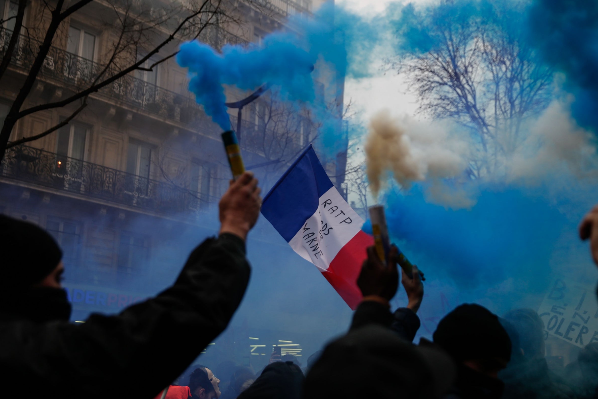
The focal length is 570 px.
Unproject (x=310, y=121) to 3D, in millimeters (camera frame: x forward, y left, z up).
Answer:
(11502, -229, 1572)

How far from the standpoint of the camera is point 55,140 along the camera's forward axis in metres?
13.0

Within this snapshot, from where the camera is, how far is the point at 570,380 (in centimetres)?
375

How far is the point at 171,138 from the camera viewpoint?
14.4 meters

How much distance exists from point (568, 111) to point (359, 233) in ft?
7.01

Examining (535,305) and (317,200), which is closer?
(317,200)

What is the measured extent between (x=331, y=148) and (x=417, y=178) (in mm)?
4858

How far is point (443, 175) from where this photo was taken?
20.8 feet

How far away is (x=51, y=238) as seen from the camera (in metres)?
1.47

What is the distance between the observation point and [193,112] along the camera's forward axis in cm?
1451

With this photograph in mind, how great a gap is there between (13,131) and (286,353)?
845cm

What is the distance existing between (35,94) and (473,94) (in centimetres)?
947

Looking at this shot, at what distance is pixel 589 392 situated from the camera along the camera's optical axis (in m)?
3.59

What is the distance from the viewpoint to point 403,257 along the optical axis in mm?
2910

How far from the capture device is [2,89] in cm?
1207

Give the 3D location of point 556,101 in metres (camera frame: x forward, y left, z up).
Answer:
(5.51, -2.49, 0.94)

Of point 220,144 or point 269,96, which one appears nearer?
point 269,96

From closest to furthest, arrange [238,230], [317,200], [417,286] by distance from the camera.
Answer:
1. [238,230]
2. [417,286]
3. [317,200]

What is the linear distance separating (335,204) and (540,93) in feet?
10.4

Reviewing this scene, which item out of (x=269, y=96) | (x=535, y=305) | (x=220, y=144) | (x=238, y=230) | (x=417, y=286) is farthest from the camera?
(x=220, y=144)

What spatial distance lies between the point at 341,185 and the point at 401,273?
846cm

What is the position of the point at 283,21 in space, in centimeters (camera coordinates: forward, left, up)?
(1116, 30, 346)
